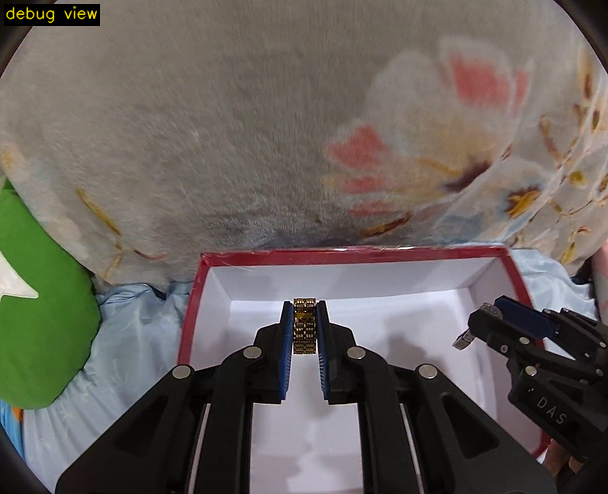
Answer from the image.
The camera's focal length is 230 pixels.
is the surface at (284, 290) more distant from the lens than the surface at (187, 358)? Yes.
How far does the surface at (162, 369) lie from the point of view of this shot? About 191 millimetres.
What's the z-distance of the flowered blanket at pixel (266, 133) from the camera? About 142 millimetres.
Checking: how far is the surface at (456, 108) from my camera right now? About 119 millimetres.
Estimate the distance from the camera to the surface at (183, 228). About 202 millimetres.
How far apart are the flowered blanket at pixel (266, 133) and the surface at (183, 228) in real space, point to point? About 122 millimetres.
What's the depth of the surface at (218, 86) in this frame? About 109 millimetres.
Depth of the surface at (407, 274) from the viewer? About 219 millimetres.
